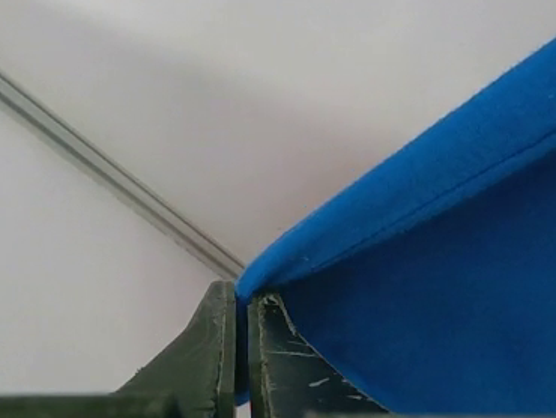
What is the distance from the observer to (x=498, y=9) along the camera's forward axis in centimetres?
79.5

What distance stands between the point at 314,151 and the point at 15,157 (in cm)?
41.8

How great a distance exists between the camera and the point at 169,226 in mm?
876

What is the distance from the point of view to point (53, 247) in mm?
626

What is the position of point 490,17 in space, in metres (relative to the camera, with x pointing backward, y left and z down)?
(-0.799, -0.281, -0.254)

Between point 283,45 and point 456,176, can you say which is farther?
point 283,45

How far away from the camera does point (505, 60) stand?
0.844 meters

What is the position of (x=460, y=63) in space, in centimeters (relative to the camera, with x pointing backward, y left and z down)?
(-83.4, -25.3, -20.1)

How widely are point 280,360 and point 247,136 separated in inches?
29.97

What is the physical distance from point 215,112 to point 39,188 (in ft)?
0.852

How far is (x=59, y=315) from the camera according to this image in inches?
22.48

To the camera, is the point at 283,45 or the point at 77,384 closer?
the point at 77,384

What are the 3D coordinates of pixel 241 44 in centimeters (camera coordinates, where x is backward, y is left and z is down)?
(-75.6, 4.8, -21.1)

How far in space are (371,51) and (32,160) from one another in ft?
1.510

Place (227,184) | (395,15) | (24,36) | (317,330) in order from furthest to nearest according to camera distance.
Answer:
(227,184) → (395,15) → (24,36) → (317,330)

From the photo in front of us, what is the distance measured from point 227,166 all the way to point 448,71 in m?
0.339

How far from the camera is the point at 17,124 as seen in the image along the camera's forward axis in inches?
28.02

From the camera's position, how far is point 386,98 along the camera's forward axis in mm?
847

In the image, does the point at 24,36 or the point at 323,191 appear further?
the point at 323,191

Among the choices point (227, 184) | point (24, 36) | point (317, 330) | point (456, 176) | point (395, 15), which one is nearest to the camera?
point (456, 176)

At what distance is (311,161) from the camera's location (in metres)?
0.890

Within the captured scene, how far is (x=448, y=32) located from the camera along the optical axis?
2.629 feet

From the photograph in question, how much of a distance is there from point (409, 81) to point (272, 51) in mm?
204
